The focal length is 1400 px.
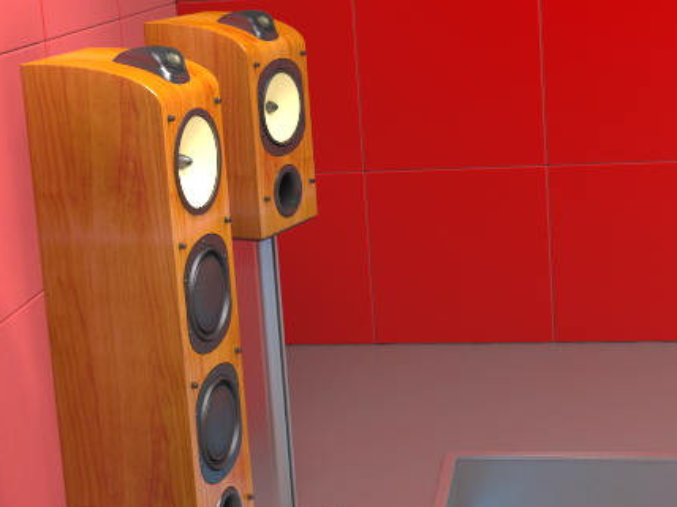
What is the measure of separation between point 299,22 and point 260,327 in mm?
1338

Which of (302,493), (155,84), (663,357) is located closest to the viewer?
(155,84)

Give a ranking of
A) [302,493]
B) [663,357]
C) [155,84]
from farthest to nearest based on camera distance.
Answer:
1. [663,357]
2. [302,493]
3. [155,84]

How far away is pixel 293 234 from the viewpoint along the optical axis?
3.97 meters

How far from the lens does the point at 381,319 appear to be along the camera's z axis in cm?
399

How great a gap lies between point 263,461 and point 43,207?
2.94 ft

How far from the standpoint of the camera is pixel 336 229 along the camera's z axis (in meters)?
3.95

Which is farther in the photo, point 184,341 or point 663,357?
point 663,357

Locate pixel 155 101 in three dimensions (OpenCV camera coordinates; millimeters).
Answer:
(-262, -218, 1996)

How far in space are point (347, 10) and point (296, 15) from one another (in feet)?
0.46

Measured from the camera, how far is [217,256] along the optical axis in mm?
2193

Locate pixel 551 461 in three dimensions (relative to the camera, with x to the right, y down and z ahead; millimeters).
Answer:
(470, 459, 3171)

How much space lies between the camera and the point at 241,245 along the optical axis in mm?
2700

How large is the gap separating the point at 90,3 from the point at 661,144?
1561mm

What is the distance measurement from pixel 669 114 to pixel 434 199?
2.20 ft

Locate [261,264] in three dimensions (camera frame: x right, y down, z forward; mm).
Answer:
(-147, 20, 2693)

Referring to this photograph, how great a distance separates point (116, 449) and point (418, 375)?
1668mm

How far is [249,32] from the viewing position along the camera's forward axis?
2.57 metres

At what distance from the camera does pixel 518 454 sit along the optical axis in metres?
3.19

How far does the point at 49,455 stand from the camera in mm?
2911

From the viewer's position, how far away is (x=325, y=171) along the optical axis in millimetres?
3911

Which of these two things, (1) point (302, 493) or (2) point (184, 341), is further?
(1) point (302, 493)

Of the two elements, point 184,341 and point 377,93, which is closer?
point 184,341
